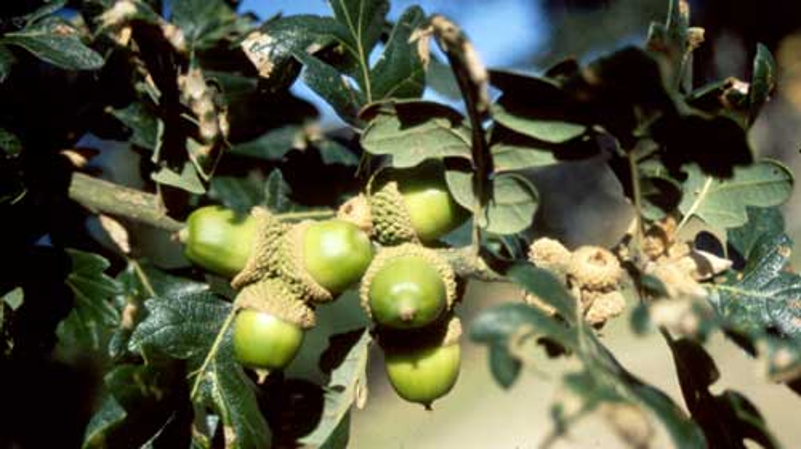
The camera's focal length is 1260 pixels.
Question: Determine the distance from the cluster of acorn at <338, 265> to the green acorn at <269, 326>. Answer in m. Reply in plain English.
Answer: 0.023 metres or so.

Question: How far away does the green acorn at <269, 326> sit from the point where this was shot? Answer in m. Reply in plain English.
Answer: Roughly 0.315 metres from the viewpoint.

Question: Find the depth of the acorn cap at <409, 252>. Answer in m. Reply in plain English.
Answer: The depth is 0.317 metres.

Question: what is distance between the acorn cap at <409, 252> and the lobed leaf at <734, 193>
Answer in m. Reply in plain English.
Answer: Looks like 0.085 metres.

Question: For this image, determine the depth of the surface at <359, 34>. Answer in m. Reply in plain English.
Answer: I'd say 0.330 metres.

